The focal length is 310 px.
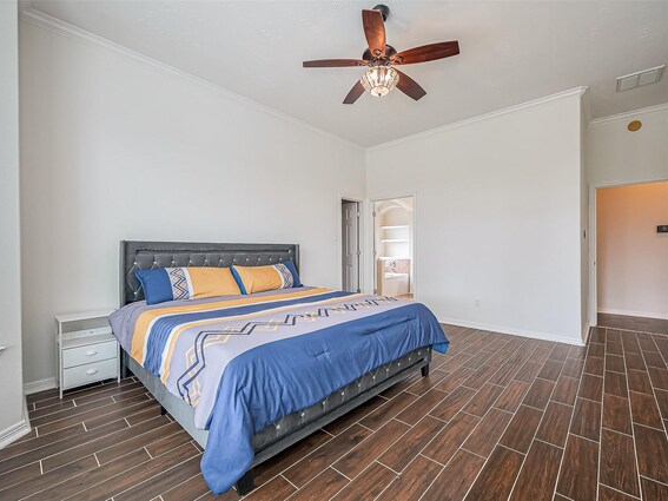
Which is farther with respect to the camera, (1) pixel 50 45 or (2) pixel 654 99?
(2) pixel 654 99

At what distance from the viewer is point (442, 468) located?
172 centimetres

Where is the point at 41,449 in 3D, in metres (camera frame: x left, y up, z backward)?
(1.78, -1.22, -1.99)

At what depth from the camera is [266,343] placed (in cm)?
175

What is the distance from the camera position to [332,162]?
5.49m

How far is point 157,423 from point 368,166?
17.1 ft

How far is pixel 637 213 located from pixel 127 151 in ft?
25.2

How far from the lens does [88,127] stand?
3037 mm

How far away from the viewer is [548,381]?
2.75m

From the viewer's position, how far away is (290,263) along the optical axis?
14.1ft

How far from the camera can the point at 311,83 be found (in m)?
3.69

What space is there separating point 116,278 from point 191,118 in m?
1.95

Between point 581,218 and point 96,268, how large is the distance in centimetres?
543

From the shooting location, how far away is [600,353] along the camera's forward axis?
342cm

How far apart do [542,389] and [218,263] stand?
358 cm

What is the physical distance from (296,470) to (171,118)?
3.62 metres

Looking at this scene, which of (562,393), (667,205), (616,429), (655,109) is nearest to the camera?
(616,429)

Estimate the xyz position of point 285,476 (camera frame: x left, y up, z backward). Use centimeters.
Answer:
(26, -123, -170)

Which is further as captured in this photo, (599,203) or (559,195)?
(599,203)

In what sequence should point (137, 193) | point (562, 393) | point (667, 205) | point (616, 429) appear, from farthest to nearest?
point (667, 205)
point (137, 193)
point (562, 393)
point (616, 429)

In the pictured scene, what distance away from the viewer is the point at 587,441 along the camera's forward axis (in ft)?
6.20

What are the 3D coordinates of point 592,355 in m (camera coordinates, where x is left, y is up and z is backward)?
(-2.92, -1.18, -3.35)

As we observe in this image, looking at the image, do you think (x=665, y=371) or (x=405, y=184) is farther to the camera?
(x=405, y=184)
